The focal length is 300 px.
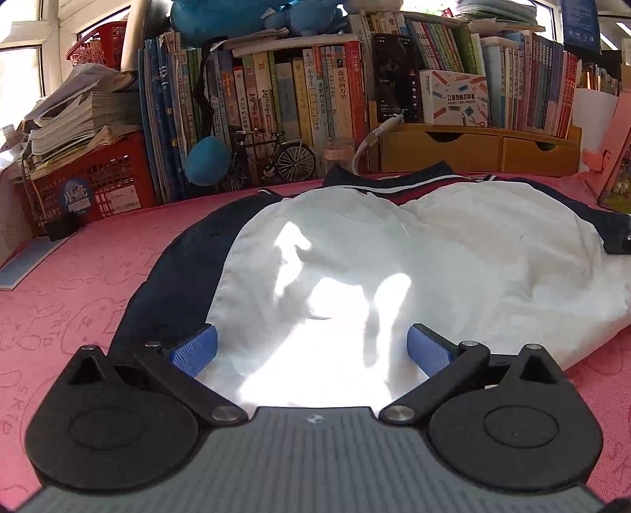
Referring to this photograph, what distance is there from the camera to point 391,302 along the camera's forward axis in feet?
0.553

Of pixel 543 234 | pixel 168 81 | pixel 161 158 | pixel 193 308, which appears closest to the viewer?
pixel 193 308

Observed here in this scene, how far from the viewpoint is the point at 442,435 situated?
0.050 metres

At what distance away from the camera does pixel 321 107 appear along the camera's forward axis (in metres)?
0.443

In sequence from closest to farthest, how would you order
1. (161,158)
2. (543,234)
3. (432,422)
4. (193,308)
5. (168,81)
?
(432,422) < (193,308) < (543,234) < (168,81) < (161,158)

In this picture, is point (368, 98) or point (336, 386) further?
point (368, 98)

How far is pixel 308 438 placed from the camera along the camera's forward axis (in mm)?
52

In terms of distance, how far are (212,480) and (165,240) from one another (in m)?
0.353

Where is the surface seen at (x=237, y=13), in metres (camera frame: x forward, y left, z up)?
(0.338, 0.122, 0.385)

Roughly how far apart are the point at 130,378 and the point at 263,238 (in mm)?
146

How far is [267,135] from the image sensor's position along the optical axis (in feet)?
1.494

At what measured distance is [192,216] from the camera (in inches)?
15.60

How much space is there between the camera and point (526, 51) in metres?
0.356

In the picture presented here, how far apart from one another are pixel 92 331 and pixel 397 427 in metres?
0.260

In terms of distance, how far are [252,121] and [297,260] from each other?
1.140ft

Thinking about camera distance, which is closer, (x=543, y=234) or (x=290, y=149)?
(x=543, y=234)

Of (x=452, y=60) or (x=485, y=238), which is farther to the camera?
(x=452, y=60)

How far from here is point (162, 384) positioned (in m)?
0.068

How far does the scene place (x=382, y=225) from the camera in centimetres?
23.7

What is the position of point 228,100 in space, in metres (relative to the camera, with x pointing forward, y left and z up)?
(0.420, 0.140, 0.254)

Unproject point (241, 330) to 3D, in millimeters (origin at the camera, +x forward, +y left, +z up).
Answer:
(165, 43, -43)

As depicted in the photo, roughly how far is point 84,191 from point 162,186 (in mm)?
174

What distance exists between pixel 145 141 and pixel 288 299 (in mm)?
398
